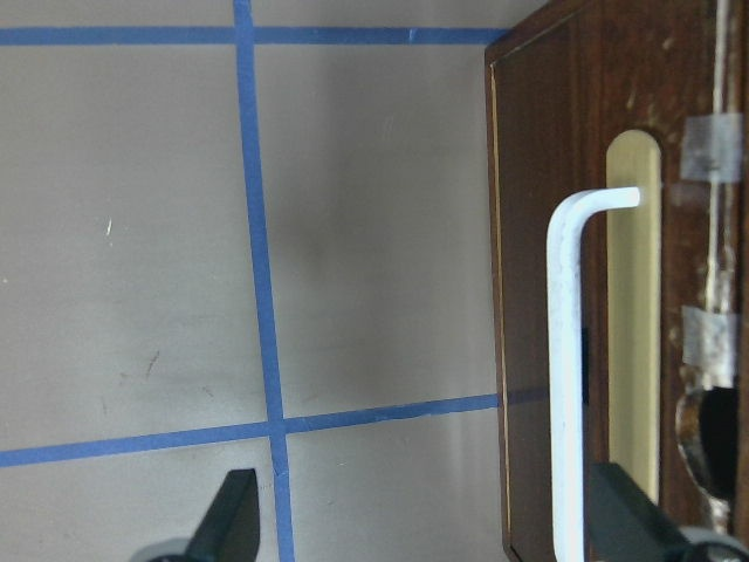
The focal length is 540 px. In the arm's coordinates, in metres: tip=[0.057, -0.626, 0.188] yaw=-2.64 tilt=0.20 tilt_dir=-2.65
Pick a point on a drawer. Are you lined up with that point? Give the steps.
Drawer: at (533, 294)
Where the gripper would land: (340, 339)
Error right in the picture ≈ 0.105 m
Error up in the picture ≈ 0.032 m
Picture right, in the arm's axes = (cos(yaw), sin(yaw)) = (cos(-2.64), sin(-2.64)) = (-0.877, -0.481)
Picture up, in the arm's axes = (-sin(yaw), cos(yaw)) = (0.481, -0.877)
Move = error right × picture right + error up × picture up = 0.105 × (-0.877, -0.481) + 0.032 × (0.481, -0.877) = (-0.077, -0.079) m
Goal = tip + move = (0.057, -0.626) + (-0.077, -0.079) = (-0.020, -0.705) m
Length of the move = √((-0.077)² + (-0.079)²) = 0.110 m
Lined up (within 0.02 m)? 0.110 ≥ 0.02, so no
